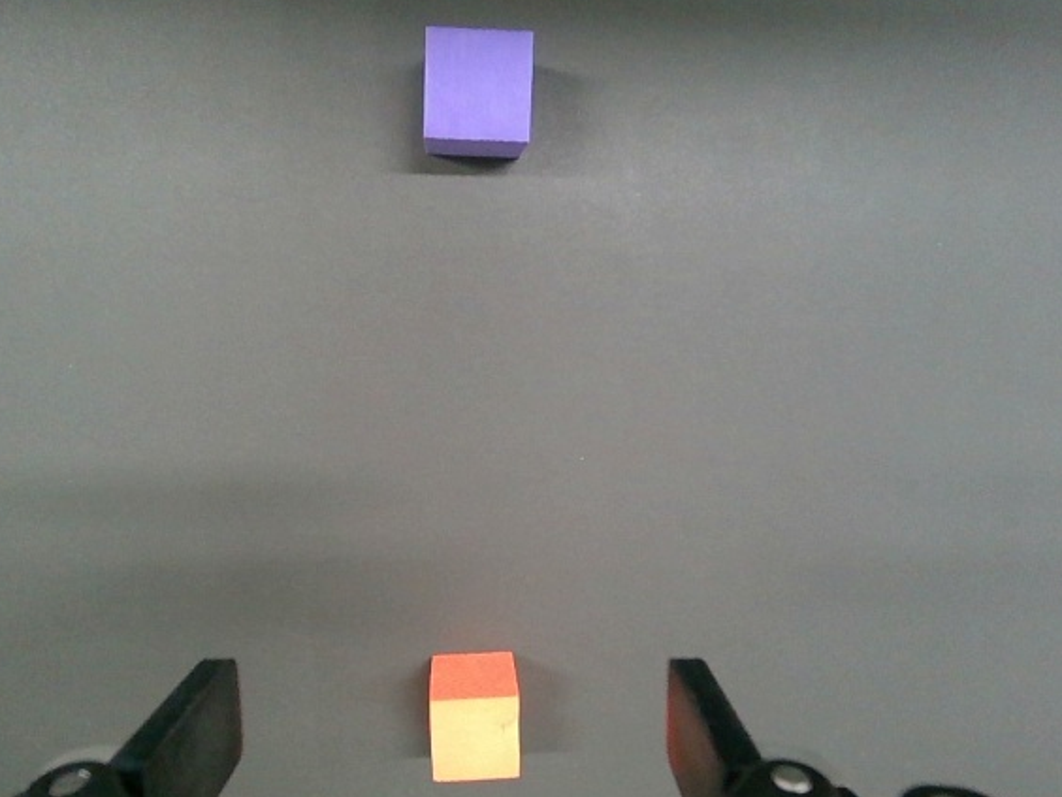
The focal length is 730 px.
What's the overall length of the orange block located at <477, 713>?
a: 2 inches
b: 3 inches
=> b
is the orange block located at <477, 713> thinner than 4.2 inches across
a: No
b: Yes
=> b
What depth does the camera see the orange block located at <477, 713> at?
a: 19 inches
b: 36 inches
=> a
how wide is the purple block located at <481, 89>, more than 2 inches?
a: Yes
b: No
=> a
